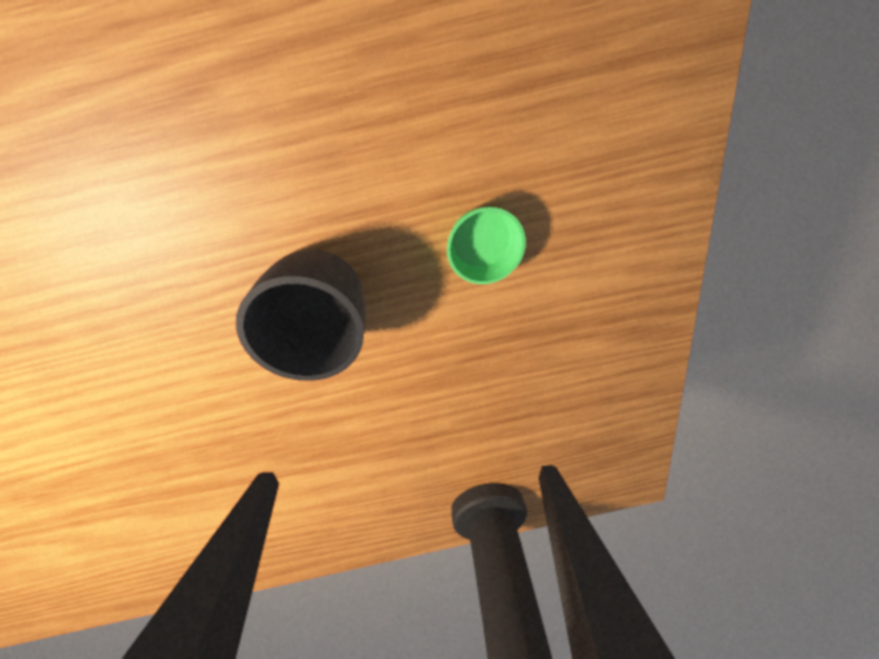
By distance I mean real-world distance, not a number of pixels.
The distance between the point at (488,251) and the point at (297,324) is 16 cm.
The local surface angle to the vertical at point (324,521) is 90 deg.
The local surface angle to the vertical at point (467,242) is 90 deg.
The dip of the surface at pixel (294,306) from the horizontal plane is 0 deg.
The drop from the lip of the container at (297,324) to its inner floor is 6 cm.
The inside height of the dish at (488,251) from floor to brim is 2 cm.
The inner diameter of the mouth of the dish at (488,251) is 5 cm.
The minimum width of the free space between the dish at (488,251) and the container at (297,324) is 7 cm.
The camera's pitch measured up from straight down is 32 deg.
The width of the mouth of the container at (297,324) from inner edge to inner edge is 7 cm.
